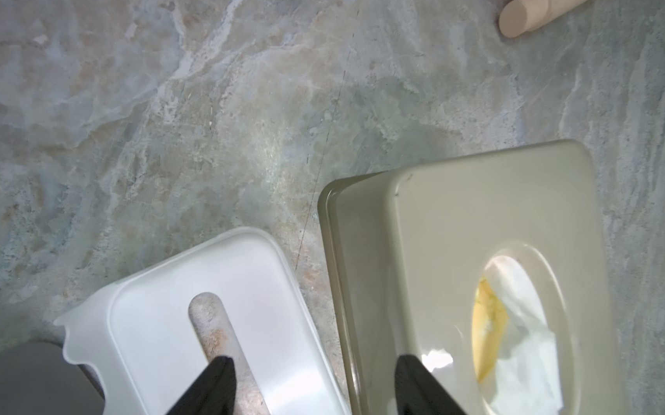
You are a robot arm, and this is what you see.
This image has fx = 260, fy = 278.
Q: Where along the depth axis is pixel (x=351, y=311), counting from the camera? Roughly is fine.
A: Roughly 19 cm.
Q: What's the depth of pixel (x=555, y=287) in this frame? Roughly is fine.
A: Roughly 14 cm.
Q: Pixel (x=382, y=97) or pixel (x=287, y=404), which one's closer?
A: Pixel (x=287, y=404).
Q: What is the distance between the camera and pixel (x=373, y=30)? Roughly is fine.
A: Roughly 22 cm.
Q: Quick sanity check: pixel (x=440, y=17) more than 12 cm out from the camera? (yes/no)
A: Yes.
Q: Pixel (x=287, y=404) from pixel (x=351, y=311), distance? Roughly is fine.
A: Roughly 8 cm.
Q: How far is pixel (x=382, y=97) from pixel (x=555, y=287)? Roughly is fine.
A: Roughly 16 cm.
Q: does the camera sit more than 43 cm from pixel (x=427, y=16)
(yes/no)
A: No.
